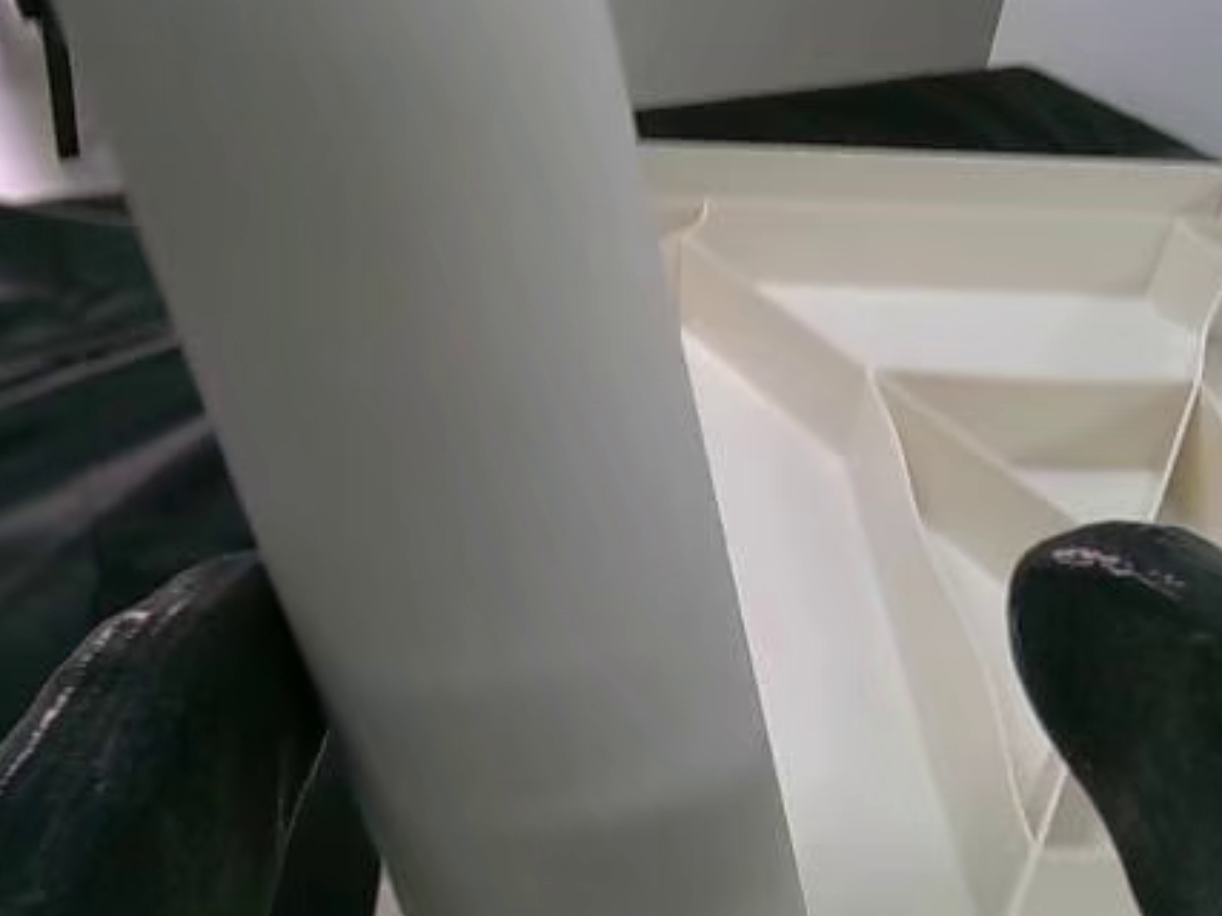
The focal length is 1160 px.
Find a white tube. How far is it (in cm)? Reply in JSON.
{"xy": [339, 15], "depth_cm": 6.2}
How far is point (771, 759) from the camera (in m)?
0.09
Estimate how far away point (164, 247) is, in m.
0.07
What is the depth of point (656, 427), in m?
0.08
